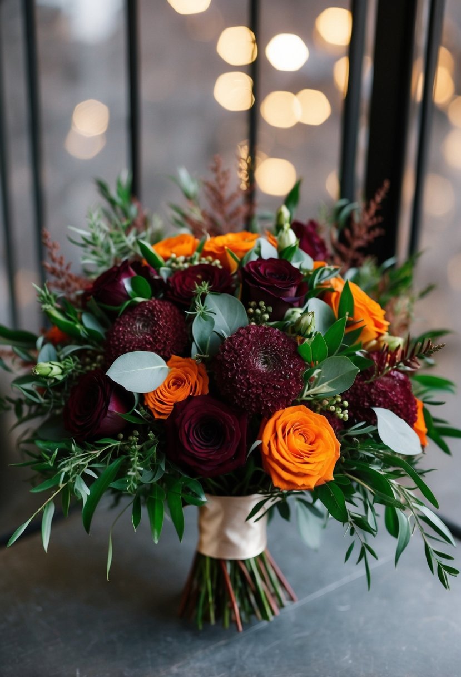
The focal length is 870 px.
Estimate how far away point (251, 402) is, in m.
0.595
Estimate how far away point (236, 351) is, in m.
0.596
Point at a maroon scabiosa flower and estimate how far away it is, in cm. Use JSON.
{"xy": [259, 369], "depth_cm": 59.3}
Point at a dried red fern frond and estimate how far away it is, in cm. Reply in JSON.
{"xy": [358, 232], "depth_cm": 77.8}
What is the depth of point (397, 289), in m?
0.777
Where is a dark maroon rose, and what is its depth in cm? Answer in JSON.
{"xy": [206, 436], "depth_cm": 59.7}
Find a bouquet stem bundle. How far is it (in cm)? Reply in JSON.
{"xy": [234, 589], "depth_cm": 71.4}
